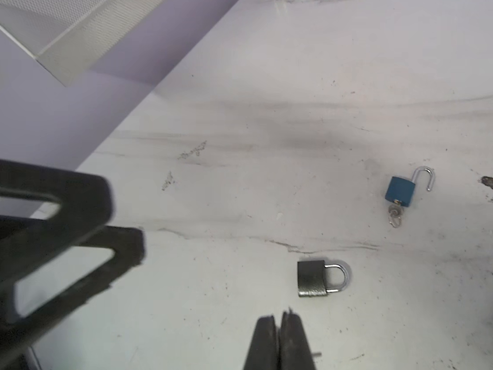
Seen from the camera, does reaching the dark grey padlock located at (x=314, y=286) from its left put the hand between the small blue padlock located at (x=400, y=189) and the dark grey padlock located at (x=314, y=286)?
no
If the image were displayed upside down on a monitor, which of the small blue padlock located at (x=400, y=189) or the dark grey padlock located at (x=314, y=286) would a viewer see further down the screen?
the small blue padlock
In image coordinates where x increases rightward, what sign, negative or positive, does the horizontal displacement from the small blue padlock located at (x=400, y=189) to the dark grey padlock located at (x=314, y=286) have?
negative
